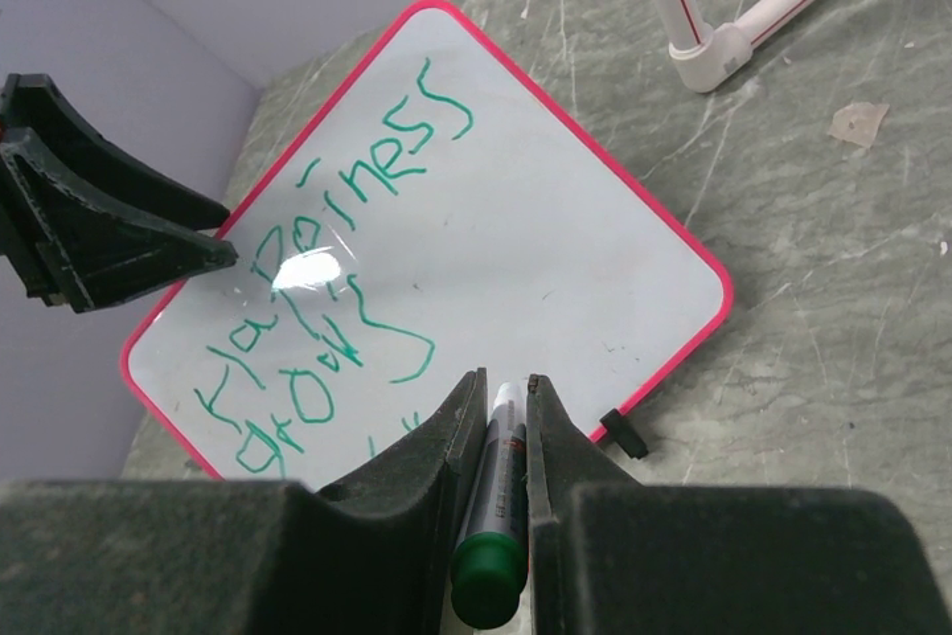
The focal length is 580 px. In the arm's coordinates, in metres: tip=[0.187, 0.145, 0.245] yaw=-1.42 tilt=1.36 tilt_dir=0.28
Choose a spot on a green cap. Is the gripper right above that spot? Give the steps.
Green cap: pixel (489, 561)
Spot straight below the gripper: (740, 500)
Error right in the picture ~ 0.032 m, ignoring height (the point only appears left of the landing spot because of the viewpoint)
Error up in the picture ~ -0.044 m
Picture right, in the arm's axes = (cos(yaw), sin(yaw)) = (cos(-1.42), sin(-1.42)) = (0.150, -0.989)
Picture up, in the arm's axes = (-sin(yaw), cos(yaw)) = (0.989, 0.150)
Move = error right * picture right + error up * picture up = 0.032 * (0.150, -0.989) + (-0.044) * (0.989, 0.150) = (-0.039, -0.038) m
New position = tip + move = (0.187, 0.145) + (-0.039, -0.038) = (0.148, 0.107) m
Distance to move = sqrt((-0.039)**2 + (-0.038)**2) = 0.054 m
Lined up (within 0.02 m)? 0.054 >= 0.02, so no
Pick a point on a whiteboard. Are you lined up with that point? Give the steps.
Whiteboard: pixel (455, 244)
Spot straight below the gripper: (740, 500)
Error right in the picture ~ -0.126 m
Error up in the picture ~ 0.154 m
Picture right, in the arm's axes = (cos(yaw), sin(yaw)) = (cos(-1.42), sin(-1.42)) = (0.150, -0.989)
Picture up, in the arm's axes = (-sin(yaw), cos(yaw)) = (0.989, 0.150)
Move = error right * picture right + error up * picture up = -0.126 * (0.150, -0.989) + 0.154 * (0.989, 0.150) = (0.133, 0.148) m
New position = tip + move = (0.187, 0.145) + (0.133, 0.148) = (0.320, 0.293) m
Distance to move = sqrt(0.133**2 + 0.148**2) = 0.199 m
Lined up (within 0.02 m)? 0.199 >= 0.02, so no
